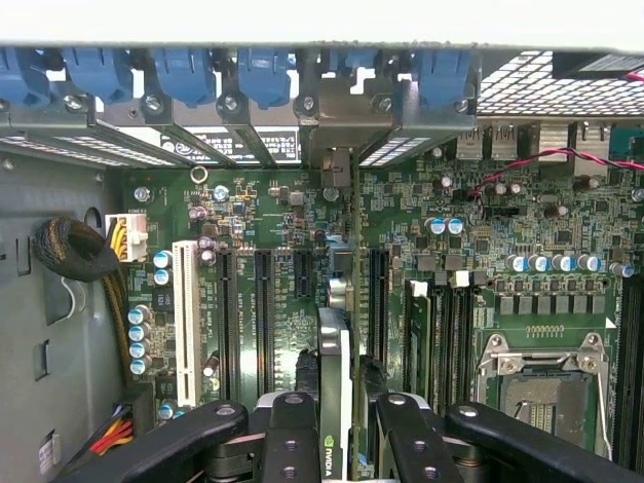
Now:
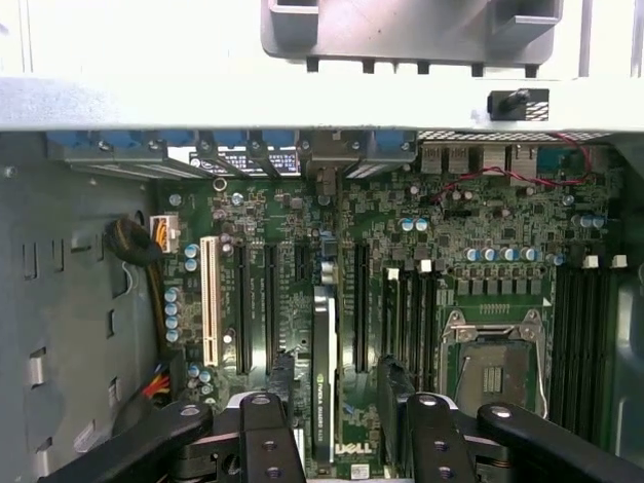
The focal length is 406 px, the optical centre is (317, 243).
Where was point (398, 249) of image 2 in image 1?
[424, 256]
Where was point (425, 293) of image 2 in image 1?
[459, 312]
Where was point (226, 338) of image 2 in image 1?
[206, 370]
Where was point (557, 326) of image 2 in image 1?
[623, 353]
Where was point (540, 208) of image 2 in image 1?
[604, 204]
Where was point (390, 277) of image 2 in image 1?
[417, 294]
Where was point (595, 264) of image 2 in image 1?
out of view
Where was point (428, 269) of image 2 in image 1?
[465, 283]
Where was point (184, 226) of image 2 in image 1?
[153, 228]
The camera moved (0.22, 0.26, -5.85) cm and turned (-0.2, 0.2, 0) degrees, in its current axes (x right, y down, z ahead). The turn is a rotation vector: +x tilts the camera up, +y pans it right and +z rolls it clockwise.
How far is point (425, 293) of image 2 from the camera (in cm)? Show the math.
Match in image 1: (459, 312)
Lens distortion: small
With the camera's turn undone = (459, 312) rotated by (0.2, -0.2, 0) degrees = (457, 310)
Parallax in x = 457 − 425 = 32 px
Pixels from centre = 457 − 317 = 140 px
Depth = (focal length × move right − pixels from centre × move ahead) ÷ parallax = (406 × 0.22 − 140 × (-5.85)) ÷ 32 = (89.32 − (-819)) ÷ 32 = 908.32 ÷ 32 = 28.4 cm
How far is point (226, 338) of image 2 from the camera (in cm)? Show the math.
Match in image 1: (206, 370)
Lens distortion: small
With the camera's turn undone = (206, 370) rotated by (0.2, -0.2, 0) degrees = (205, 369)
Parallax in y = 369 − 338 = 31 px
Pixels from centre = 369 − 243 = 126 px
Depth = (focal length × move down − pixels from centre × move ahead) ÷ parallax = (406 × 0.26 − 126 × (-5.85)) ÷ 31 = (105.56 − (-737.1)) ÷ 31 = 842.66 ÷ 31 = 27.2 cm
